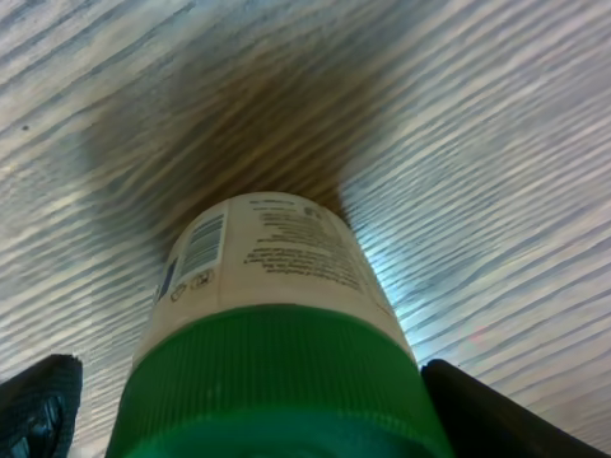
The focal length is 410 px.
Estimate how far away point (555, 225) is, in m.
0.139
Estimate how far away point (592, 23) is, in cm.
11.3
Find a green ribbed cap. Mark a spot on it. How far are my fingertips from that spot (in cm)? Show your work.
Where the fingertips would meet: at (249, 378), depth ≈ 9.5 cm
Green ribbed cap: at (278, 381), depth ≈ 6.3 cm
Ahead = object depth − fingertip depth = 6.3 − 9.5 = -3.2 cm
Right of the fingertips ≈ 0.4 cm
Down from the fingertips ≈ -1.1 cm
Straight-line distance = √(ahead² + right² + down²) = √((-3.2)² + 0.4² + (-1.1)²) = 3.4 cm
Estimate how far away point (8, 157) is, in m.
0.128
